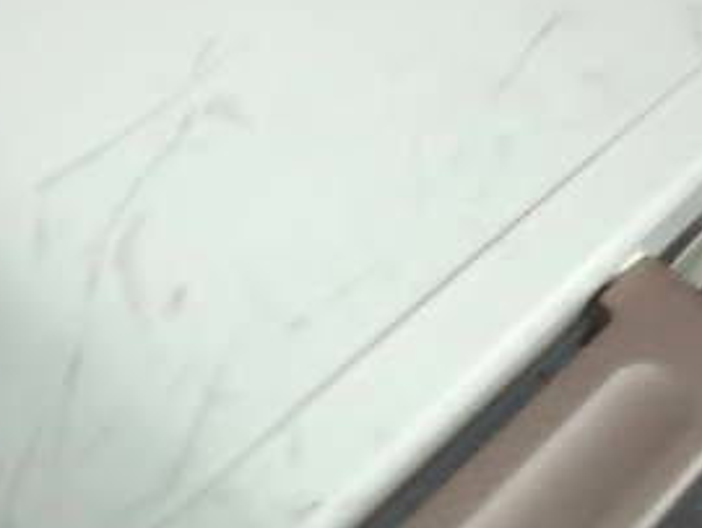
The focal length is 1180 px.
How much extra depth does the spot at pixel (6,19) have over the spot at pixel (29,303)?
0.9 inches
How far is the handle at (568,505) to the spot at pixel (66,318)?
2.6 inches
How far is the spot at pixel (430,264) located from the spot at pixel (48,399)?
2.0 inches
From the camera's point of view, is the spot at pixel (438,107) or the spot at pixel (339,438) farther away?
the spot at pixel (438,107)
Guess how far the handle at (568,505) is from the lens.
5.9 inches
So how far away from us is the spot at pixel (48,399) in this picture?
5.1 inches
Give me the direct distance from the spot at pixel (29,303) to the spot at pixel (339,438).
1.5 inches
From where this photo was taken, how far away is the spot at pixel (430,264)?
5.9 inches
